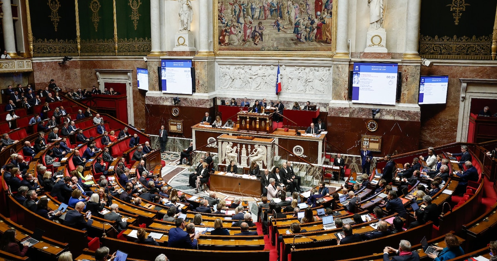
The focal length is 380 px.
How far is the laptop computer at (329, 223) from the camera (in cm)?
807.8
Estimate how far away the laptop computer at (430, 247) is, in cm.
639.5
